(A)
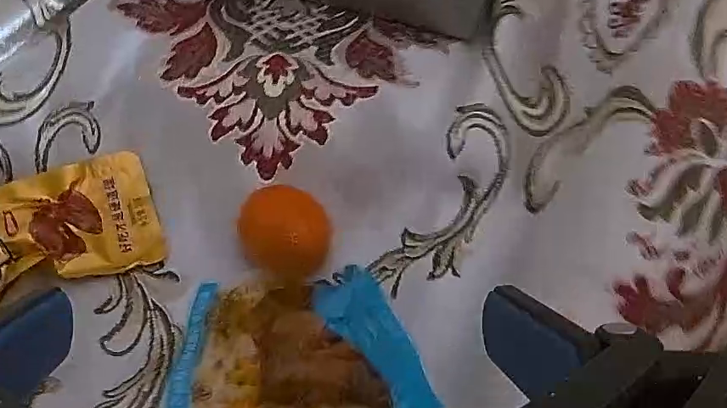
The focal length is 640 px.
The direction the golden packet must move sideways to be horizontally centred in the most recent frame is right.
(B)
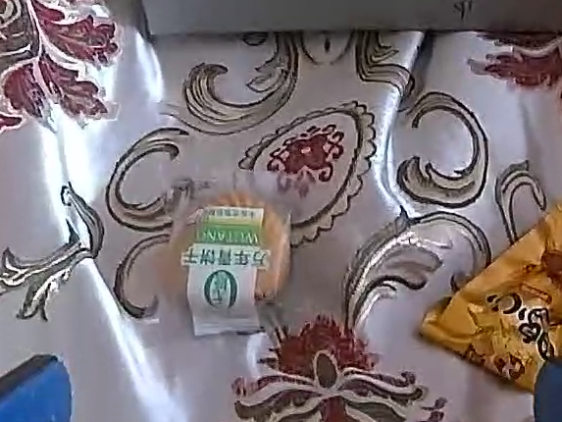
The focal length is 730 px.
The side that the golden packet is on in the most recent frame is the right.
